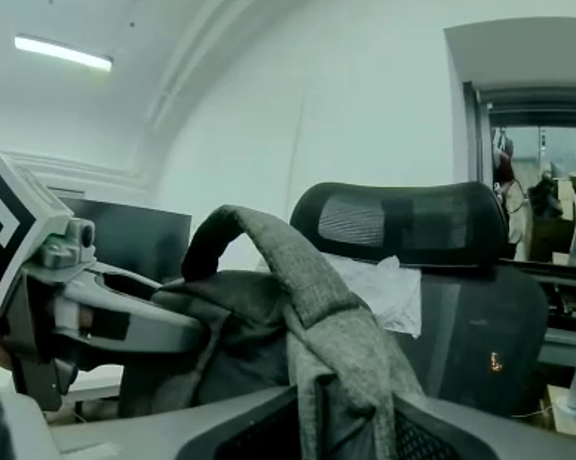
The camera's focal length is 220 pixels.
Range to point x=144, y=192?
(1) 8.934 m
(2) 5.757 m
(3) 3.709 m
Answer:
(3)
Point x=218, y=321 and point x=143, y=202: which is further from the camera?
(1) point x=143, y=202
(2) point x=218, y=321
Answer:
(1)
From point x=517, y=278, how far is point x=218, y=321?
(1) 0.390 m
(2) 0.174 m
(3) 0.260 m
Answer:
(1)
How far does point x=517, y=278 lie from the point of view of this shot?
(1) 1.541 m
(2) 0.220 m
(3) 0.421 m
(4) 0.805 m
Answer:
(2)
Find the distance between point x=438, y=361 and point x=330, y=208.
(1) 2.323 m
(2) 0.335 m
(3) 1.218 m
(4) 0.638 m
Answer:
(2)
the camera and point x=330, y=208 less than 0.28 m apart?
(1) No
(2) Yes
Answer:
(1)
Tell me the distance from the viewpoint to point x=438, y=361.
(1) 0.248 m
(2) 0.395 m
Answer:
(1)
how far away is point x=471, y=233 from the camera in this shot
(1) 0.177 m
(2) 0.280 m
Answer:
(2)
